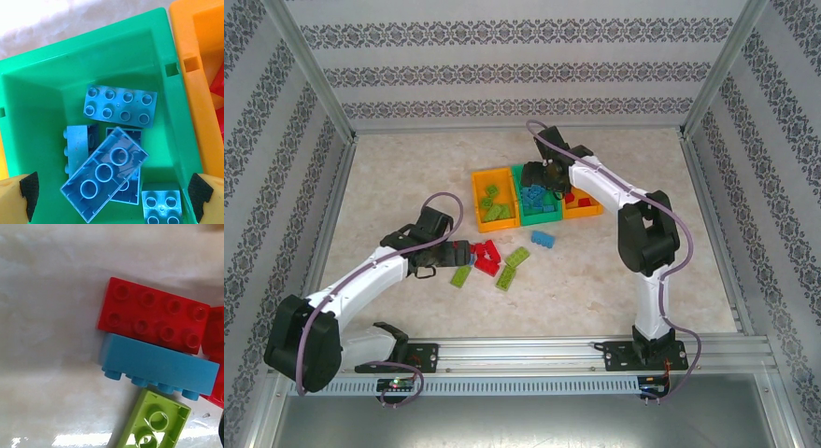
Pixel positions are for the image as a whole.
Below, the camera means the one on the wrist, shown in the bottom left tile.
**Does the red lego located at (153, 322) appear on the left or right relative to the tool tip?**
right

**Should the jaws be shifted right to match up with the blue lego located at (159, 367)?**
yes

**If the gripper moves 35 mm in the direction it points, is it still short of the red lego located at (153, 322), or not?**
yes

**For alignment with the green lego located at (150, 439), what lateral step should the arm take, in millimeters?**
right by 31 mm

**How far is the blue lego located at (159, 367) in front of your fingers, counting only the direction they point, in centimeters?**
3.7 cm

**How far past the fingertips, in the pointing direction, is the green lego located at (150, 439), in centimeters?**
3.7 cm

